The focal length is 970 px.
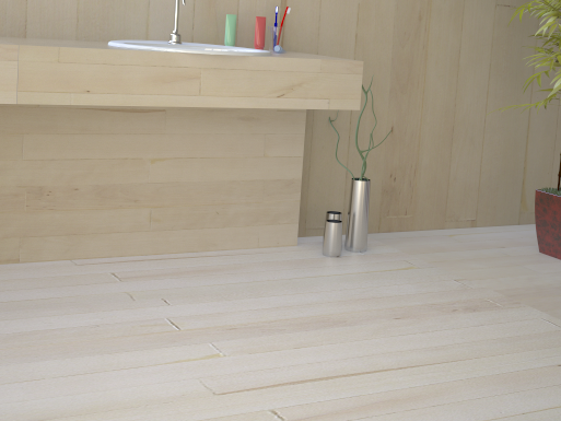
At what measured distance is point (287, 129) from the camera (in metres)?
3.79

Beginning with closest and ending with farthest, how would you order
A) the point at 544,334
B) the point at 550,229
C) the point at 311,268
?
1. the point at 544,334
2. the point at 311,268
3. the point at 550,229

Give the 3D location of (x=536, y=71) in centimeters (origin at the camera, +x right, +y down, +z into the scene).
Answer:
(121, -65, 449)

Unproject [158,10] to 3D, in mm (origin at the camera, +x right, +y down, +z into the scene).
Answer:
(-457, -748, 3594)

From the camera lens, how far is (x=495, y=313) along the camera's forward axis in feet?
10.4

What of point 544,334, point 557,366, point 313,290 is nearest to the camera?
point 557,366

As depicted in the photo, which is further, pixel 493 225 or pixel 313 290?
pixel 493 225

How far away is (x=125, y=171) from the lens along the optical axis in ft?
11.6

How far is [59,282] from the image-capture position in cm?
323

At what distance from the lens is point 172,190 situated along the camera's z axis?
3.63m

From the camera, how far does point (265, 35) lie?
381 cm

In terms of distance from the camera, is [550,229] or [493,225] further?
[493,225]

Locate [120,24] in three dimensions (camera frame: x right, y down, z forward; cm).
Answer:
(-59, -68, 354)

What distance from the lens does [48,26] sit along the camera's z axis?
135 inches

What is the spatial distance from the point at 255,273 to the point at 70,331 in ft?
2.87

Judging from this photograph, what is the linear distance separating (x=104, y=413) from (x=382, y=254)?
1.84 m

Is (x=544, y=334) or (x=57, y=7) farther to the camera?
(x=57, y=7)

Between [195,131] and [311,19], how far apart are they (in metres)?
0.71

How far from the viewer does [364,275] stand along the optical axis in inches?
140

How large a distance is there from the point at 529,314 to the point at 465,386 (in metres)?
0.75

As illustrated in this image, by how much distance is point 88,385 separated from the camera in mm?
2397

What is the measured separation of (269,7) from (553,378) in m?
1.89

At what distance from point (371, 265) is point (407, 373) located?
112cm
